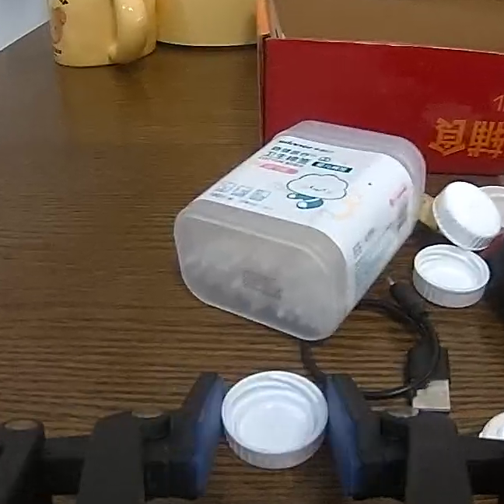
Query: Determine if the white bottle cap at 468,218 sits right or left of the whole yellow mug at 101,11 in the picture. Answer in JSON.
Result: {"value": "right"}
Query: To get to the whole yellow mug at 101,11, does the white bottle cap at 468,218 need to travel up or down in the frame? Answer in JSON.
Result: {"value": "up"}
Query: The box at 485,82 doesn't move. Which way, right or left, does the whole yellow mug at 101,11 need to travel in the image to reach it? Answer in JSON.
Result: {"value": "right"}
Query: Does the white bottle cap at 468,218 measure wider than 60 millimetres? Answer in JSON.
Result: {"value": false}
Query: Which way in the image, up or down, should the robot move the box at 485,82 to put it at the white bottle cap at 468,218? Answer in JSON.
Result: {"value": "down"}
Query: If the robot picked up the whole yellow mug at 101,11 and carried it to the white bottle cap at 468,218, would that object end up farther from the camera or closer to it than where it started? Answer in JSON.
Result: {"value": "closer"}
